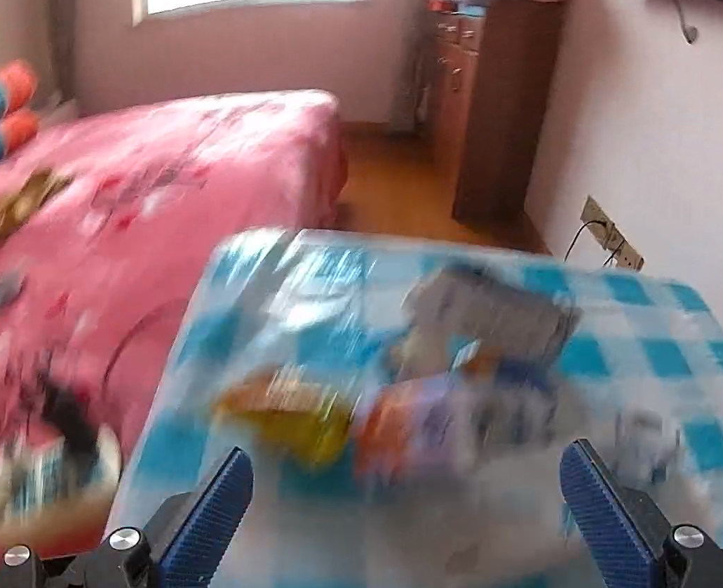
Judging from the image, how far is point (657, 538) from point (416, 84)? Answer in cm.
approximately 265.8 centimetres
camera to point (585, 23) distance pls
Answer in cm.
approximately 108.2 centimetres
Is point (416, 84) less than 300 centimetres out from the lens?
yep
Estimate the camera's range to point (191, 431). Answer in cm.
approximately 27.9 centimetres
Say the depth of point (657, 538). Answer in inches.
approximately 2.3 inches
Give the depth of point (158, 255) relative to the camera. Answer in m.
approximately 0.631 metres
